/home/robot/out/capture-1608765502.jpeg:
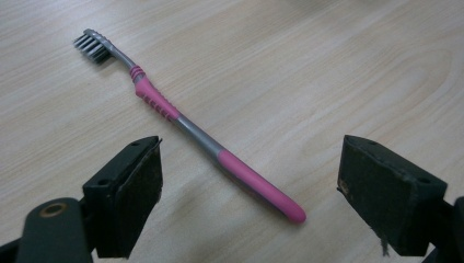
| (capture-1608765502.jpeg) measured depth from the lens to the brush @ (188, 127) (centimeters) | 12.9 |
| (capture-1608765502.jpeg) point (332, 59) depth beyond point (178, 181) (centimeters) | 2.9 |
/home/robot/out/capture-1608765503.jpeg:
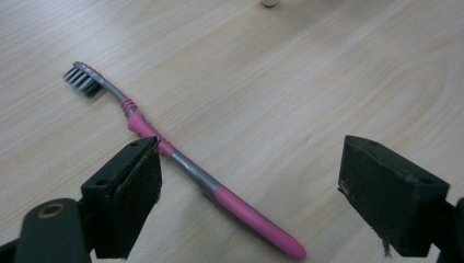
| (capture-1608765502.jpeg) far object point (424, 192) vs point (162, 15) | point (162, 15) |
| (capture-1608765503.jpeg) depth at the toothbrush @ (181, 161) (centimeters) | 13.2 |
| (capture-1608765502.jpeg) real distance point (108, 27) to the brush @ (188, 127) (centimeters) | 11.2 |
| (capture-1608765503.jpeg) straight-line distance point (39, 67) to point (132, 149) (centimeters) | 15.7 |
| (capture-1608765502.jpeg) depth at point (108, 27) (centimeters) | 17.6 |
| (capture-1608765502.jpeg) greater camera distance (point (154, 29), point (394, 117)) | point (154, 29) |
